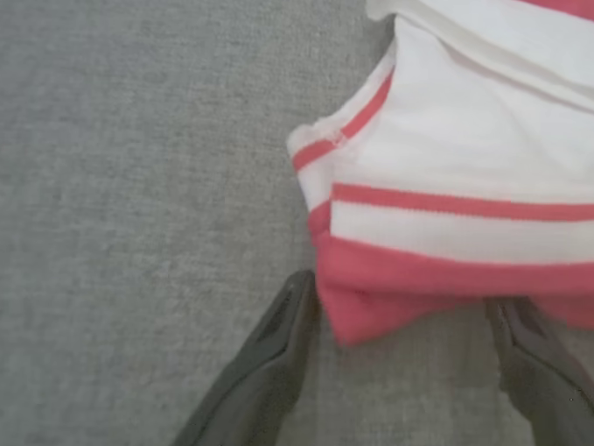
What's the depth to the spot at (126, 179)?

Its depth is about 11.3 cm.

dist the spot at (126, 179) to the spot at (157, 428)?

About 5.7 cm, straight-line.

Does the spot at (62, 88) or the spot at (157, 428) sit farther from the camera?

The spot at (62, 88) is further.

